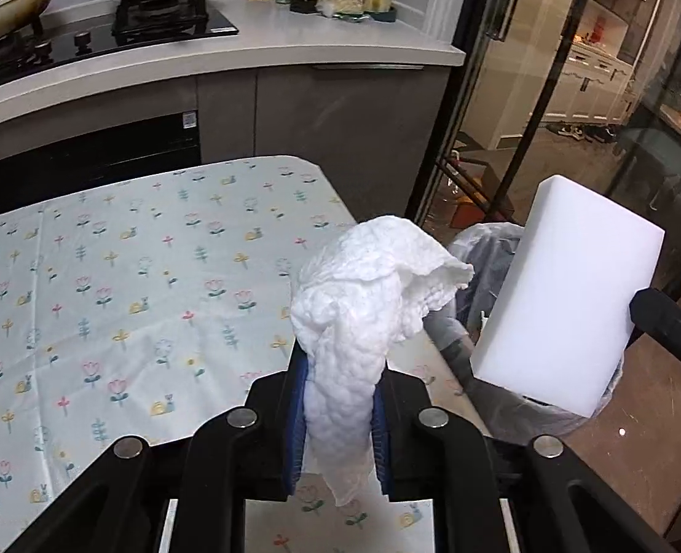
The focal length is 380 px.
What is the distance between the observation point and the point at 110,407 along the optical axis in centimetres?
24.1

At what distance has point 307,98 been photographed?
2.402 feet

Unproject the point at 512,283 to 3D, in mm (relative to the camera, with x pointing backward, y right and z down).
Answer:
(-159, 77, 4)

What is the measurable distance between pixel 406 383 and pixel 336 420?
0.022 meters

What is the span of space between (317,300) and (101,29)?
966 millimetres

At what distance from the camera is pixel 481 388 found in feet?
0.999

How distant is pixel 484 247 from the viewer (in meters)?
0.428

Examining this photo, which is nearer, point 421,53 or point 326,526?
point 326,526

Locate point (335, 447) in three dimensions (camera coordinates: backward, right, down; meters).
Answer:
(-0.103, -0.001, 0.050)

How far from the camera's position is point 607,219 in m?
0.138

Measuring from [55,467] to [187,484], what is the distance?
0.257 m

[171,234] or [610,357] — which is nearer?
[610,357]

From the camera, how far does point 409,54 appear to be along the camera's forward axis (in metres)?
0.736

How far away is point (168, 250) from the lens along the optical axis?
346mm

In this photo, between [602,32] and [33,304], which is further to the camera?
[602,32]

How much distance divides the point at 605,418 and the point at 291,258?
1.372m

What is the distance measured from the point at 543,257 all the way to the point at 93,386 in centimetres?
31.7

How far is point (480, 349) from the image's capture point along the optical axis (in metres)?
0.167

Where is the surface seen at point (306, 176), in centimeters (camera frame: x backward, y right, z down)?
(-45.1, -4.2, -12.3)

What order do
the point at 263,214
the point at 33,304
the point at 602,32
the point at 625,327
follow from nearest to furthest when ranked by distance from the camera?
the point at 625,327
the point at 33,304
the point at 263,214
the point at 602,32

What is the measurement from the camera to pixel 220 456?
0.065 metres

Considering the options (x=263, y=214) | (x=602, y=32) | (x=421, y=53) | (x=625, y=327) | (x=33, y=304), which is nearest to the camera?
(x=625, y=327)

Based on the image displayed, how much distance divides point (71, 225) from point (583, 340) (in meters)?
0.468
